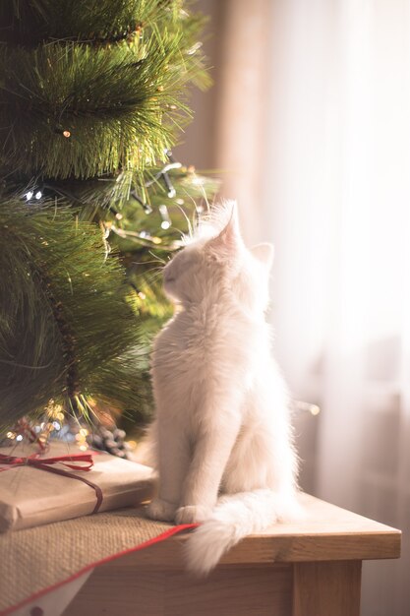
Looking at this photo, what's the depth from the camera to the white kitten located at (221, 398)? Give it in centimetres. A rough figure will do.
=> ~79 centimetres.
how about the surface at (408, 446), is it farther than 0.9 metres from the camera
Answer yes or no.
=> Yes.
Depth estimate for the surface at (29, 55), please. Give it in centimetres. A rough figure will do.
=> ~83 centimetres.
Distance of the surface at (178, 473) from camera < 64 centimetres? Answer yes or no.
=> No.
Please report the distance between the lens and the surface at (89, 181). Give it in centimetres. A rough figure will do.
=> ~94 centimetres.
